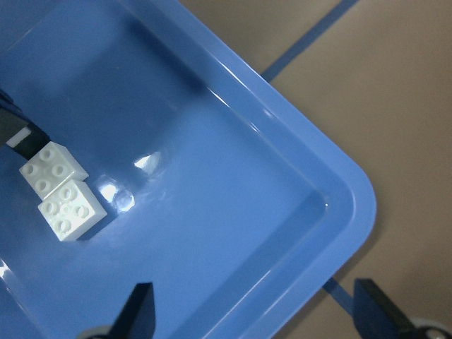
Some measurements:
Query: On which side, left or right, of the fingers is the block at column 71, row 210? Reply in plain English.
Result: To grasp the block at column 71, row 210, the jaws have to slide left.
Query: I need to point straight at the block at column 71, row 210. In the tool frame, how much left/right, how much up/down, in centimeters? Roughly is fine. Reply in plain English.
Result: To center the block at column 71, row 210 on the tool axis, the gripper moves 12 centimeters to the left and 2 centimeters up.
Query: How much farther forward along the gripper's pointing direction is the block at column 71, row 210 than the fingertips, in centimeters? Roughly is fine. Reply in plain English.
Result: The remaining forward travel before the fingers are even with the block at column 71, row 210 is 7 centimeters.
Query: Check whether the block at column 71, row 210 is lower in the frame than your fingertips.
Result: No.
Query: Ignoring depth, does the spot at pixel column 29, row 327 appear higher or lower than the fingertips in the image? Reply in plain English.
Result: The spot at pixel column 29, row 327 is lower in the image.
